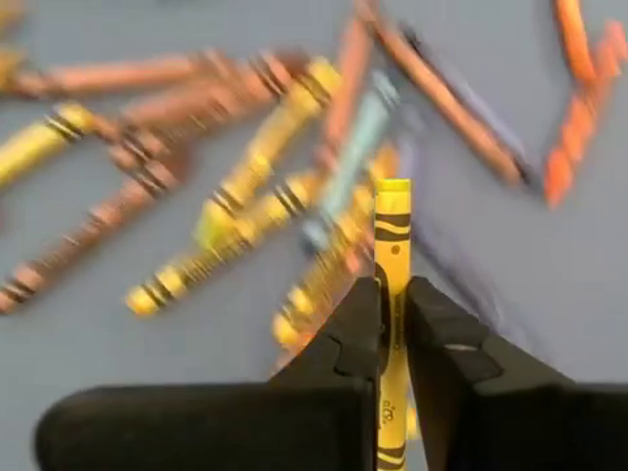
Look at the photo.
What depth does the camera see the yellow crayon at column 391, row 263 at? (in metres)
0.102m, roughly.
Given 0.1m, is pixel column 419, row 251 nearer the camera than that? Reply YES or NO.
NO
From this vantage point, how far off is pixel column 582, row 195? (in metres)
Maybe 0.182m.
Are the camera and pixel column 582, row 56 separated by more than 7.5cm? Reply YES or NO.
YES
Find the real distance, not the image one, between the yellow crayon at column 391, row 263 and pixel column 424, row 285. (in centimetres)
Straight line: 0.9cm.
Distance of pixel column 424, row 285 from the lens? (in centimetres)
9.9cm.
